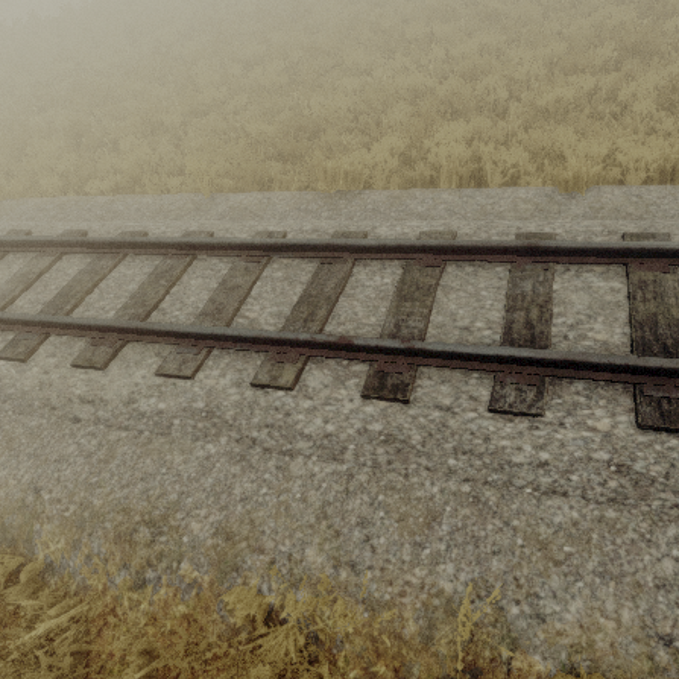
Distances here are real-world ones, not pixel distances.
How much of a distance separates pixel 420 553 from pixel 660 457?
1828 mm

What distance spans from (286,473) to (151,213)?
5672 millimetres

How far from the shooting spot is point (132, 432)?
15.4 feet

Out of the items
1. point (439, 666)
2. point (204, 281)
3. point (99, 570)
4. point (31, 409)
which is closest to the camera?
point (439, 666)

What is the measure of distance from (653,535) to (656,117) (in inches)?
279

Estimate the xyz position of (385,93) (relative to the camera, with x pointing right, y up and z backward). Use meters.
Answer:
(0.92, 4.59, -9.74)

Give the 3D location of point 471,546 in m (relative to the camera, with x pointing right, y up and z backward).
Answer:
(0.92, -1.45, -3.18)

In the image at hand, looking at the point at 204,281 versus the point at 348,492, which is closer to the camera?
the point at 348,492

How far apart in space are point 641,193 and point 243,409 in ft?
17.2

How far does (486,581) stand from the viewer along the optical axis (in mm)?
3001

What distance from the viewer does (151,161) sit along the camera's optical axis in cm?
994

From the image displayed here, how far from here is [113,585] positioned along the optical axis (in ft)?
12.9

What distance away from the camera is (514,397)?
377 cm

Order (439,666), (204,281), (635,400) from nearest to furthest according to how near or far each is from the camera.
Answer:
(439,666) < (635,400) < (204,281)

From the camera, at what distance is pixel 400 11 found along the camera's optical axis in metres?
15.0

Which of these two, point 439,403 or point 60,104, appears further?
point 60,104

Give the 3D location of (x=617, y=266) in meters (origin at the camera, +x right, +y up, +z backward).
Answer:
(2.76, 0.70, -4.70)

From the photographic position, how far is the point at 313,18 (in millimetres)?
15930

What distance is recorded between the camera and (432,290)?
4948 millimetres

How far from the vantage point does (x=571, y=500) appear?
128 inches

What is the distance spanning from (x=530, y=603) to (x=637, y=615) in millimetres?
620

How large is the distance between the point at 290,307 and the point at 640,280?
3455 mm

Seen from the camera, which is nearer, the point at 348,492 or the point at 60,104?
the point at 348,492
